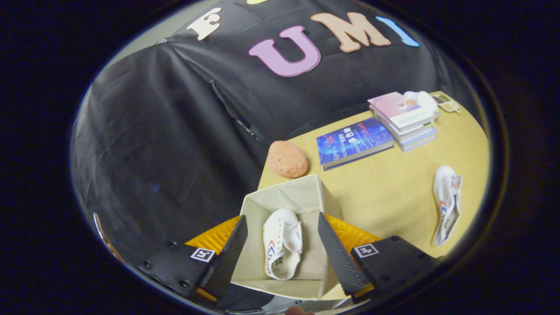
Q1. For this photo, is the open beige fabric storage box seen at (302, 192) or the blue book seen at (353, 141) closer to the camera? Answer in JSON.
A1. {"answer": "open beige fabric storage box"}

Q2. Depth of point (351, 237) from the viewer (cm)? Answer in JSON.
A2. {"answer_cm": 9.0}

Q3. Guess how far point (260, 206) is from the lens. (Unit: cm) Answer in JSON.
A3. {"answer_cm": 36.2}

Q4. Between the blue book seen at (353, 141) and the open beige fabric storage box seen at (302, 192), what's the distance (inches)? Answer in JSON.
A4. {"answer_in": 11.5}

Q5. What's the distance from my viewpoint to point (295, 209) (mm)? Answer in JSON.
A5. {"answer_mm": 368}

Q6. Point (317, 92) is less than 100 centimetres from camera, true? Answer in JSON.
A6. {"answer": true}

